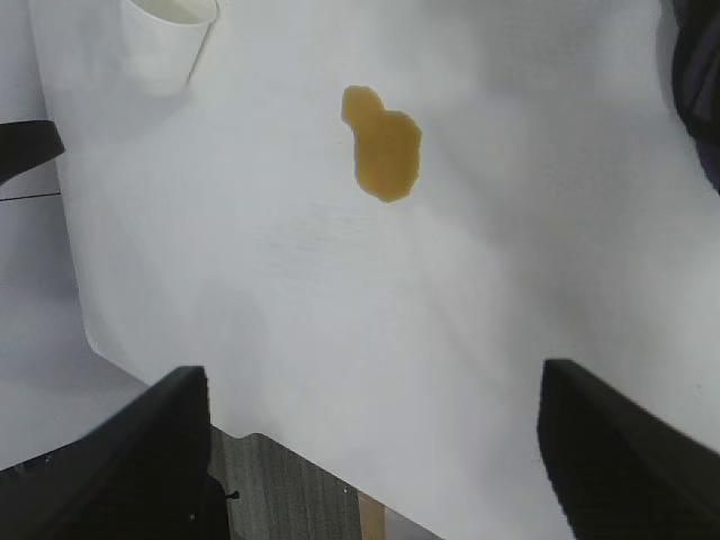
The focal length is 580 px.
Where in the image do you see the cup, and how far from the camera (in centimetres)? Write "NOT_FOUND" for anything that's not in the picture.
column 170, row 38, 48.9 cm
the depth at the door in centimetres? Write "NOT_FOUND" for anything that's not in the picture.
NOT_FOUND
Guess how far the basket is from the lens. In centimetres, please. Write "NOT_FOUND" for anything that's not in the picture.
NOT_FOUND
